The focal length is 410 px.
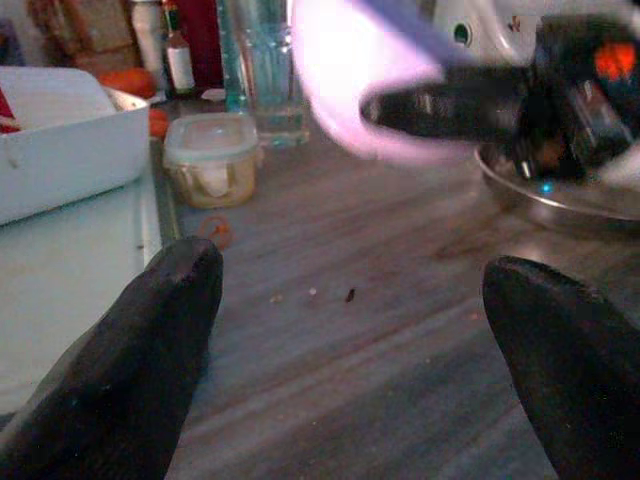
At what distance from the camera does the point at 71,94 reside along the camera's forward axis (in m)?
0.281

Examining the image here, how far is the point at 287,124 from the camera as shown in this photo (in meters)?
0.394

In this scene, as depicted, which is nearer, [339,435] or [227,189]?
[339,435]

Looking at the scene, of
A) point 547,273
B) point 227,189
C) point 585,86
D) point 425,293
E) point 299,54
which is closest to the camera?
point 547,273

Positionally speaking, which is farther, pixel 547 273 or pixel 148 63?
pixel 148 63

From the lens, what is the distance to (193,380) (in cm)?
8.1

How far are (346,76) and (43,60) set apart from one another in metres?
0.521

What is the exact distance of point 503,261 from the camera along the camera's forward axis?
3.74 inches

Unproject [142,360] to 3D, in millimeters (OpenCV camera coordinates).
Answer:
(-27, 18, 60)

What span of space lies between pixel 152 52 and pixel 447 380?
561 millimetres

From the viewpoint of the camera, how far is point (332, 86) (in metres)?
0.189

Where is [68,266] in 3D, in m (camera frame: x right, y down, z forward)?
(-0.129, 0.014, 0.205)

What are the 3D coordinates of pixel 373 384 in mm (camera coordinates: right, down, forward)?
(22, 62, 171)

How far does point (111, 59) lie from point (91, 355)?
23.41 inches

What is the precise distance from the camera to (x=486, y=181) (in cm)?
30.1

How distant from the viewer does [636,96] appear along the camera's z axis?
12.8cm

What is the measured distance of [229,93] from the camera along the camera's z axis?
0.448 metres

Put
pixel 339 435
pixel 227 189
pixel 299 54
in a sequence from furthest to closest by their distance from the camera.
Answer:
1. pixel 227 189
2. pixel 299 54
3. pixel 339 435

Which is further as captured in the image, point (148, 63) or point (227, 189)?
point (148, 63)

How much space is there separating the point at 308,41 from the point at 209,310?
0.149m

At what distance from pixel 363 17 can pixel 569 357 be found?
5.95 inches

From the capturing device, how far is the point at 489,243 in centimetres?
26.0

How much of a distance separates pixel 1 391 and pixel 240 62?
31.9 cm
